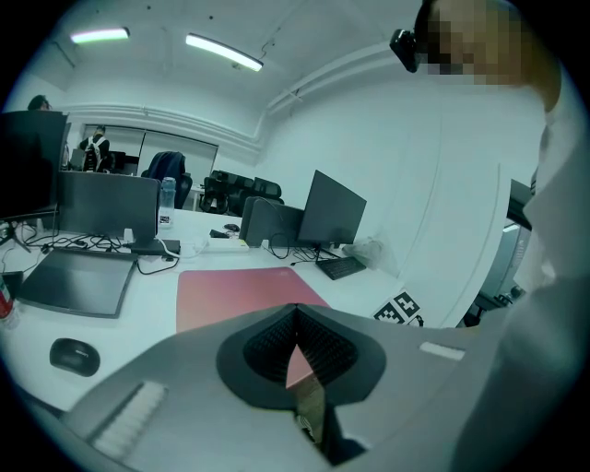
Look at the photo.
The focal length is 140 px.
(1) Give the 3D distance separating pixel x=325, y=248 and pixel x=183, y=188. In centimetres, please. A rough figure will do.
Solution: 132 cm
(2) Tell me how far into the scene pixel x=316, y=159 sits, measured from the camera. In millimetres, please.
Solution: 1719 mm
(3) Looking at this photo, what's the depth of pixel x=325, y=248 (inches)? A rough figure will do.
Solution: 41 in
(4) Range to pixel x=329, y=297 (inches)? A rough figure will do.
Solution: 20 in
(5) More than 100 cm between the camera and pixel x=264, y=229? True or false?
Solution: false
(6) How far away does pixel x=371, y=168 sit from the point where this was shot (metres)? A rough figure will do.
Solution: 1.17 m
